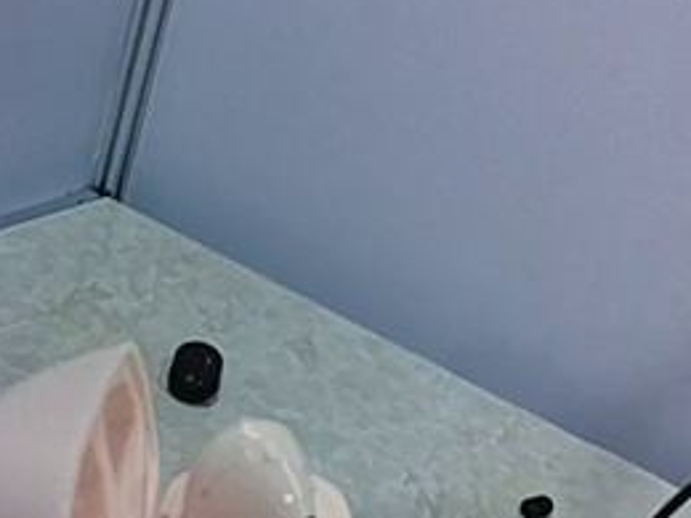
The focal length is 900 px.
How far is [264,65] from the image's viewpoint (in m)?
0.937

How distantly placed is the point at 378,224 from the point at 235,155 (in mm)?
178

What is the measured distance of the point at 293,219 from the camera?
968mm

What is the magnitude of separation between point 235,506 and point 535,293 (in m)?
0.826

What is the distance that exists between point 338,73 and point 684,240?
0.378 meters

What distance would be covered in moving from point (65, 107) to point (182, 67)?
143 mm

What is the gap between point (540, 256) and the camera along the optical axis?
2.863ft

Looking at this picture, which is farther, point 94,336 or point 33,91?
point 33,91

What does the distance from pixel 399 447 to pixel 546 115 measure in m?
0.343

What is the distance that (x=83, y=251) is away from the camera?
83.4 centimetres

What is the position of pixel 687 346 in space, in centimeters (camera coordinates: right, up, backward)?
(33.1, -8.3, -83.5)

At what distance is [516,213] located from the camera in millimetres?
873

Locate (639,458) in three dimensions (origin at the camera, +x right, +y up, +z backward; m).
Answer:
(0.301, -0.200, -0.878)

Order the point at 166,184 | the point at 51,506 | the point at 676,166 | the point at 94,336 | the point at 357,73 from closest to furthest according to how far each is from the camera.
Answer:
the point at 51,506, the point at 94,336, the point at 676,166, the point at 357,73, the point at 166,184

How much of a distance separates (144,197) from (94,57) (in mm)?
190

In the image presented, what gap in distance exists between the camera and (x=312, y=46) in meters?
0.913

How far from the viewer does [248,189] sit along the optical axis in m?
0.981

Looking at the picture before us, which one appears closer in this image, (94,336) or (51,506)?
(51,506)

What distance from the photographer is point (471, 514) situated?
0.660 metres

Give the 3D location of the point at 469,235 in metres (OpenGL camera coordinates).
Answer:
(0.123, 0.024, -0.896)

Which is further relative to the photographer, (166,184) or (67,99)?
(166,184)

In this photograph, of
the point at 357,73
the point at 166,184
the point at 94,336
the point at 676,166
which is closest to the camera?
the point at 94,336

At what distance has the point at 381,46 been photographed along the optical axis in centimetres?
88.3
